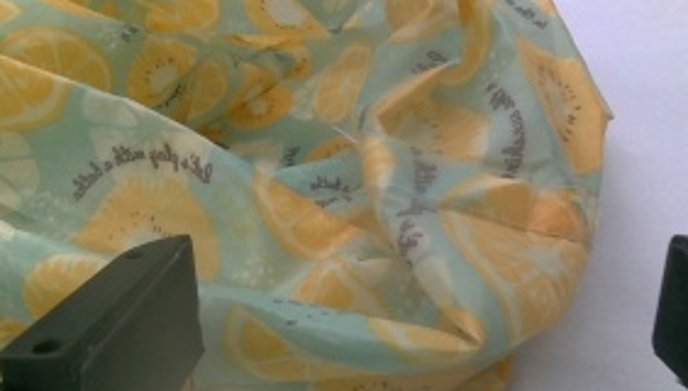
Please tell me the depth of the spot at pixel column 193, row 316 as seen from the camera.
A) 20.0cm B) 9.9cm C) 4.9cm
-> B) 9.9cm
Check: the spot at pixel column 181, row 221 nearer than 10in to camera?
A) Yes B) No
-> A) Yes
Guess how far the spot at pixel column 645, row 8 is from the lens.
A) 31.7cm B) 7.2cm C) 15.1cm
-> A) 31.7cm
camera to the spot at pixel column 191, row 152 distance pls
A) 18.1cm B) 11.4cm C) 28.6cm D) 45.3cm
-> A) 18.1cm
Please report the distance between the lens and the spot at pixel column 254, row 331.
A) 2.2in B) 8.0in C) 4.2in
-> C) 4.2in
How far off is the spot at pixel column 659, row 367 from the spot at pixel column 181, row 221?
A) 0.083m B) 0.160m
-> B) 0.160m
